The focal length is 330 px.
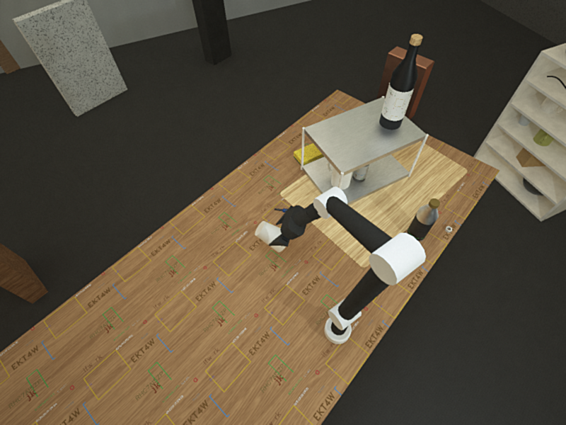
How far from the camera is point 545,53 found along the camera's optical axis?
1.573 metres

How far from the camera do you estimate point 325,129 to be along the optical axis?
1.158m

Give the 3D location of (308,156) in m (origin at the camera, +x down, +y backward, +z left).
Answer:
(-0.223, -1.340, -0.101)

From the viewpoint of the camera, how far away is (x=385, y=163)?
1.326 meters

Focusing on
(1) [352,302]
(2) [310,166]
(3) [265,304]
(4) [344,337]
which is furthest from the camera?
(2) [310,166]

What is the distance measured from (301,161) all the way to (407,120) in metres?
0.406

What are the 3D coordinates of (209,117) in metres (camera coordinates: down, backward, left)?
(-0.698, -2.453, 0.543)

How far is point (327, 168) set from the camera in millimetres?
1319

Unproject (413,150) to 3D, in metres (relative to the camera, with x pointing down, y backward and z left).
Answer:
(-0.257, -1.390, -0.543)

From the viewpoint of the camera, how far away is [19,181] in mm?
2131

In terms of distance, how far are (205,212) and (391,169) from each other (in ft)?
2.411

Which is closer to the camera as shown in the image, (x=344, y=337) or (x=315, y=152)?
(x=344, y=337)

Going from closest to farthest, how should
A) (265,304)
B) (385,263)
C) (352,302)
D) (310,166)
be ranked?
(385,263) → (352,302) → (265,304) → (310,166)

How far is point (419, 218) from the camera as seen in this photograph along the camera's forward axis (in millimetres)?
1051

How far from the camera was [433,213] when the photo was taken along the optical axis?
102.0 centimetres

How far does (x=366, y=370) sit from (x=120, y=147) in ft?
6.686

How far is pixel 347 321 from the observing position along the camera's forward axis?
82.0 cm

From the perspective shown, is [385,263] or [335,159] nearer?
[385,263]

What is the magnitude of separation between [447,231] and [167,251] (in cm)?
97.1

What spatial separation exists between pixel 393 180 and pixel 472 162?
36.2 centimetres

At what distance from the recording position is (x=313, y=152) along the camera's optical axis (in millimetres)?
1353

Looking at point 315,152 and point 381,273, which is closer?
point 381,273

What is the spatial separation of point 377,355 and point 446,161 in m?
0.896
